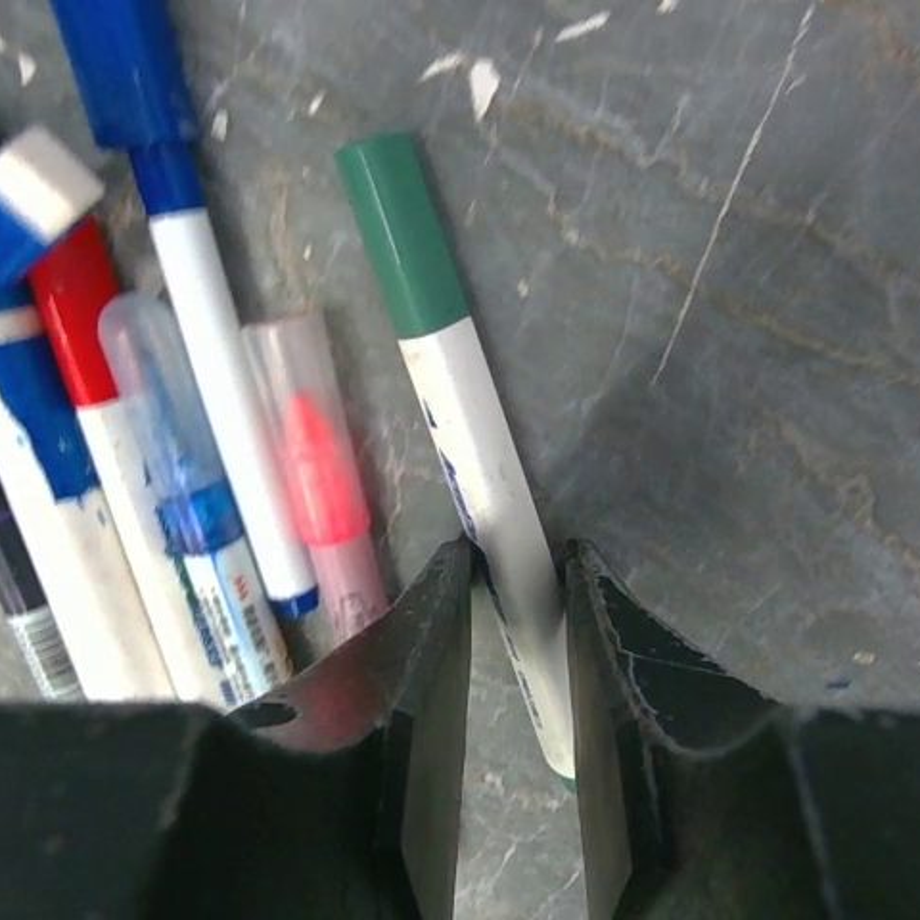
**Question:** Estimate the actual length of the green cap at (399, 229). Measure in cm. Just the number.
**Answer:** 3.0

**Question:** What's the camera's distance to the green cap at (399, 229)? Measure in cm. Just the number.
**Answer:** 12.6

**Question:** What's the grasp width for the green cap at (399, 229)? Measure in cm. Just the number.
**Answer:** 1.2

**Question:** What's the spatial distance between the pink marker at (286, 344) and the green cap at (399, 229)? Measure in cm. Just the number.
**Answer:** 2.7

